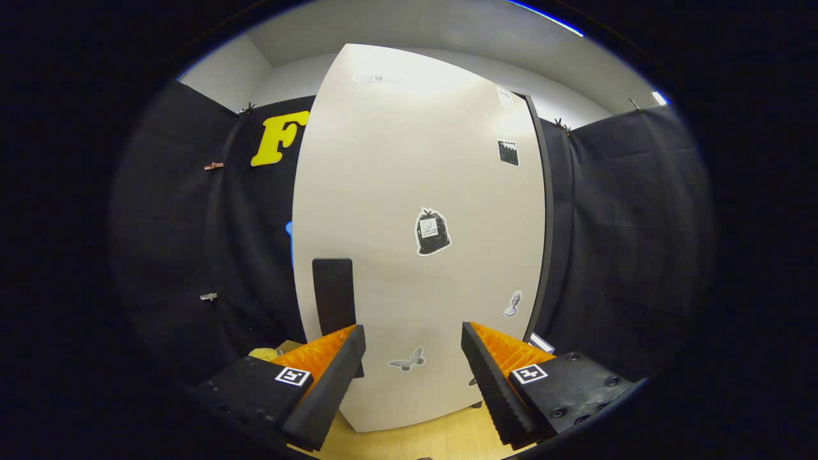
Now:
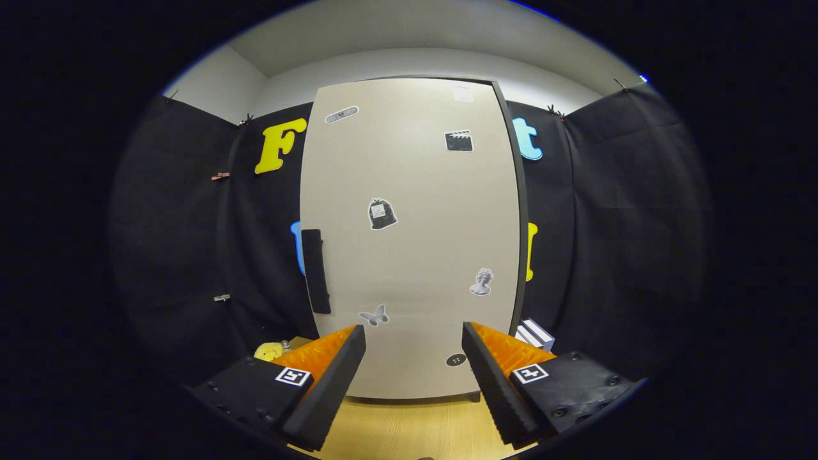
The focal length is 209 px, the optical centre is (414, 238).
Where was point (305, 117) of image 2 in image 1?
[308, 110]
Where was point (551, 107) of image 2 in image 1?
[558, 121]
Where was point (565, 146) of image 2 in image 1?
[569, 161]
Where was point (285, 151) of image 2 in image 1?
[285, 144]
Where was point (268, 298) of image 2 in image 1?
[257, 301]
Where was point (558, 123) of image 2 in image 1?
[563, 137]
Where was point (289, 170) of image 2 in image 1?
[288, 165]
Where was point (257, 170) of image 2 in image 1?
[253, 162]
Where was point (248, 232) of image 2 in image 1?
[239, 228]
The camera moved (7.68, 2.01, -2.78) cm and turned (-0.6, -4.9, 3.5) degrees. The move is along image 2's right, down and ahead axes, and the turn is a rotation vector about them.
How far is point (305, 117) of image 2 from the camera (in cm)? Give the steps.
Match in image 1: (308, 110)
Lens distortion: too large to triangulate
Depth ≈ 69.9 cm
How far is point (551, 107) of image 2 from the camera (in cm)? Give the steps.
Match in image 1: (558, 121)
Lens distortion: too large to triangulate
Depth ≈ 75.4 cm
